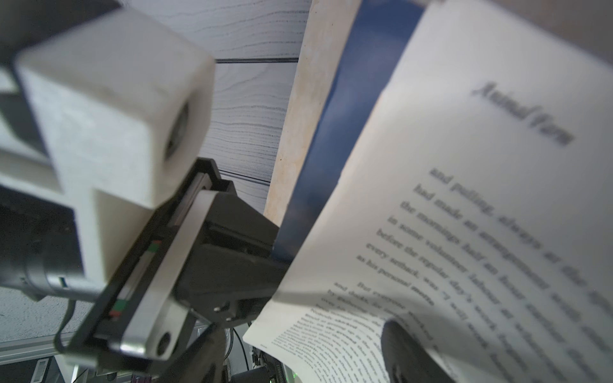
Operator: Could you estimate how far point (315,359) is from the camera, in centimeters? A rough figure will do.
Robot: 13 cm.
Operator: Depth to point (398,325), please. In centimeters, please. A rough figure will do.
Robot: 9 cm.
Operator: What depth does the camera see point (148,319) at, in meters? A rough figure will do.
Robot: 0.08 m.
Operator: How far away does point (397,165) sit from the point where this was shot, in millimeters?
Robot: 61 mm.
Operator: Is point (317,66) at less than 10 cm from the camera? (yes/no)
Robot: No.
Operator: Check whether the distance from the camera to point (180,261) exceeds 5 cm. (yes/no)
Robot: Yes.
